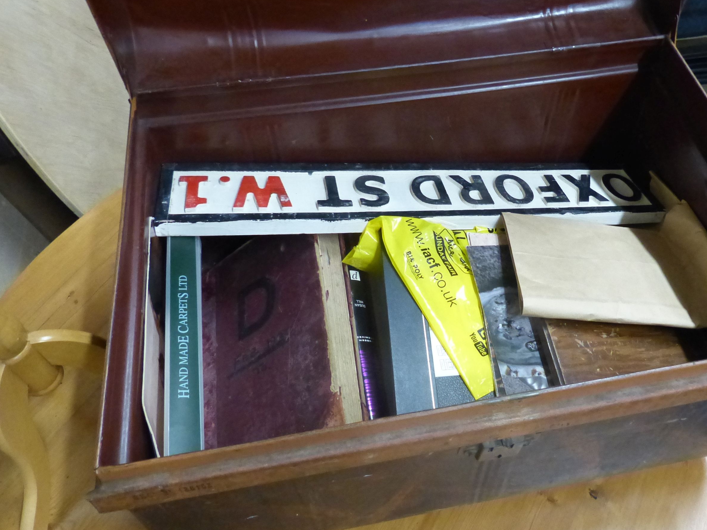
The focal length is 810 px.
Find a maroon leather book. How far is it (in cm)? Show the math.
Location: (266, 344)
Endpoints: (263, 439), (268, 236)
Size in the image = √((268 - 263)² + (439 - 236)²) = 203 px
Actual size ≈ 20.9 cm
Depth = focal length × actual size / size in the image = 810 × 20.9 / 203 = 83.4 cm
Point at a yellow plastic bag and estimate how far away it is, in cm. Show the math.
Location: (434, 286)
Endpoints: (388, 216), (493, 389)
Size in the image = √((493 - 388)² + (389 - 216)²) = 202 px
Actual size ≈ 20.9 cm
Depth = focal length × actual size / size in the image = 810 × 20.9 / 202 = 83.8 cm
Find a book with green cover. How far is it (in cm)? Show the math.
Location: (182, 348)
Endpoints: (182, 452), (184, 237)
Size in the image = √((184 - 182)² + (452 - 237)²) = 215 px
Actual size ≈ 21.1 cm
Depth = focal length × actual size / size in the image = 810 × 21.1 / 215 = 79.5 cm
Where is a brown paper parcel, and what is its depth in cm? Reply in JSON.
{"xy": [624, 270], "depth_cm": 87.5}
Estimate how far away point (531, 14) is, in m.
0.92
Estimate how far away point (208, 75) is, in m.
0.84
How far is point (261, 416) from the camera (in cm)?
79.5
